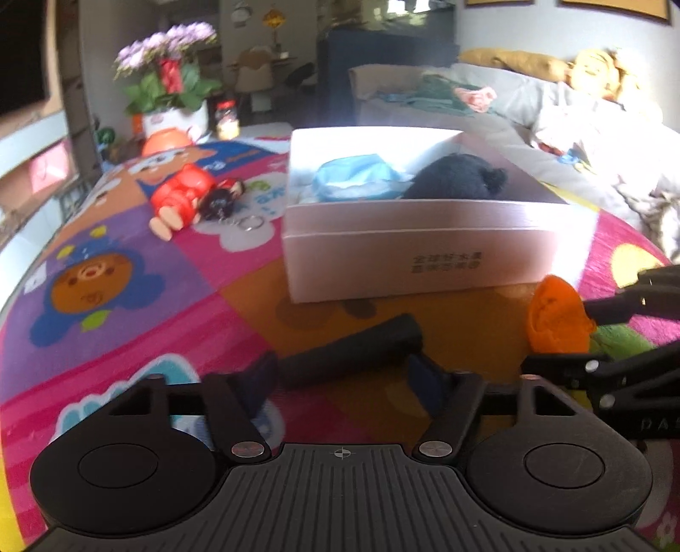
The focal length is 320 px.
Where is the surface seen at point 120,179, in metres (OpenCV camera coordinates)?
(-0.325, -0.149, 0.371)

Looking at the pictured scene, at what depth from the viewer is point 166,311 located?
20.1 centimetres

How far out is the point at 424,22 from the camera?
70.00 inches

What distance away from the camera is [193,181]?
282 millimetres

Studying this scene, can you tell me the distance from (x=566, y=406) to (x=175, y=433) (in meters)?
0.10

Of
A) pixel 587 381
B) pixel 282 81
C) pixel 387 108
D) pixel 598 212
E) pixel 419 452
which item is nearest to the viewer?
pixel 419 452

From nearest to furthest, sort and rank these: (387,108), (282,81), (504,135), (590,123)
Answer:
(590,123) → (504,135) → (387,108) → (282,81)

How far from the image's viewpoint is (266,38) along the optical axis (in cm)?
381.5

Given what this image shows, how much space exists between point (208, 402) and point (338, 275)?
0.13 meters

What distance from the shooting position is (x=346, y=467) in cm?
5.6

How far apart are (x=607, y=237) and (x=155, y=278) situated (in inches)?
18.25

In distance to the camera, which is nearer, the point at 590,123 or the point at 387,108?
the point at 590,123

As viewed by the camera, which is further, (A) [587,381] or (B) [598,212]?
(B) [598,212]

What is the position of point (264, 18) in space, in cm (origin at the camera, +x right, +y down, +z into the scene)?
(-119.9, -415.5, 363.3)

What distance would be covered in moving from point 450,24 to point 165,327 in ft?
8.70

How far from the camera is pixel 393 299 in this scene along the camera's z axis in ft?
0.68

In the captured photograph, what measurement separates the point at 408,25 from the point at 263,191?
2.38m

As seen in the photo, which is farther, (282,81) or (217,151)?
(282,81)

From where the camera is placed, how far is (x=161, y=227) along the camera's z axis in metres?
0.26

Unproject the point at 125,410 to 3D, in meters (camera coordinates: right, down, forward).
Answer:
(-0.062, 0.037, 0.070)

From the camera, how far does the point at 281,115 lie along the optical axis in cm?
333.8

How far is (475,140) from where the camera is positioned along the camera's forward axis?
30.0 cm
